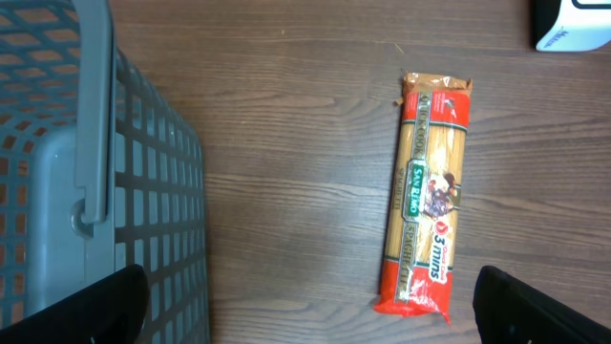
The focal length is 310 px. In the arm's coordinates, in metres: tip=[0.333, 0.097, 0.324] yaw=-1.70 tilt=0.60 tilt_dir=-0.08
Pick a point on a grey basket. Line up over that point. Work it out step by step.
Grey basket: pixel (102, 208)
Going straight down, the gripper lands at: (314, 231)
Gap right in the image ~ -0.111 m
Gap up in the image ~ 0.023 m
Image right, in the arm's axes = (cos(yaw), sin(yaw)) = (cos(-1.70), sin(-1.70)) = (-0.129, -0.992)
Image up, in the arm's axes = (-sin(yaw), cos(yaw)) = (0.992, -0.129)
Move = gap right * image right + gap up * image up = -0.111 * (-0.129, -0.992) + 0.023 * (0.992, -0.129) = (0.037, 0.107) m
New position = tip + move = (0.333, 0.097) + (0.037, 0.107) = (0.370, 0.204) m
Distance to move = sqrt(0.037**2 + 0.107**2) = 0.113 m
Lined up to begin with (within 0.02 m)? 0.113 >= 0.02, so no
